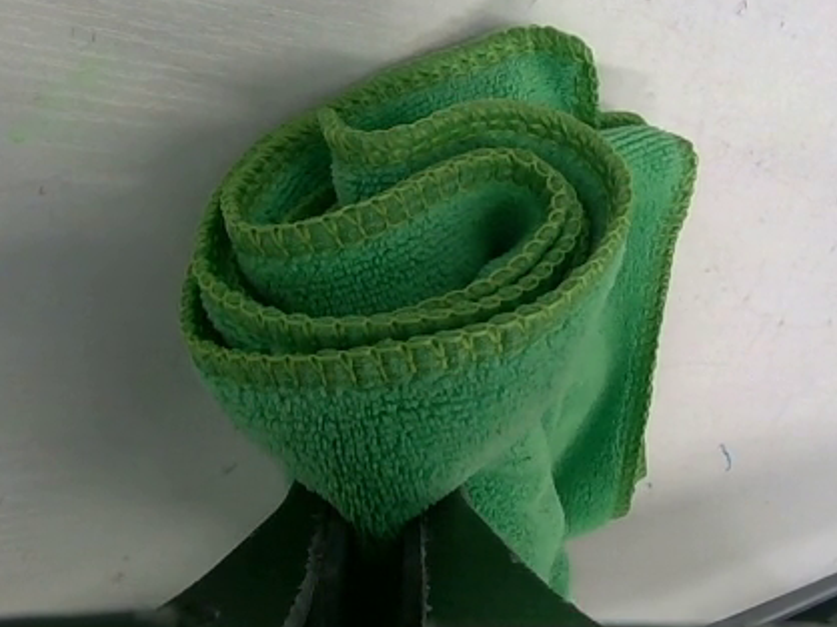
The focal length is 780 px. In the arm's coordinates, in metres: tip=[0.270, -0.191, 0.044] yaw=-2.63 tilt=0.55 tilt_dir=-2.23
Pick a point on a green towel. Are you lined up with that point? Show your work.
Green towel: at (525, 257)
Spot straight below the gripper: (320, 343)
Gap right in the picture: about 0.011 m
Gap up in the picture: about 0.049 m
Picture right, in the arm's axes = (cos(yaw), sin(yaw)) = (cos(-2.63), sin(-2.63)) = (-0.872, -0.490)
Picture up, in the arm's axes = (-sin(yaw), cos(yaw)) = (0.490, -0.872)
Move = gap right * picture right + gap up * picture up = 0.011 * (-0.872, -0.490) + 0.049 * (0.490, -0.872) = (0.014, -0.048) m
Target = tip + move = (0.270, -0.191) + (0.014, -0.048) = (0.284, -0.239) m
Distance to move = sqrt(0.014^2 + (-0.048)^2) = 0.050 m
Lined up (within 0.02 m)? 0.050 >= 0.02, so no
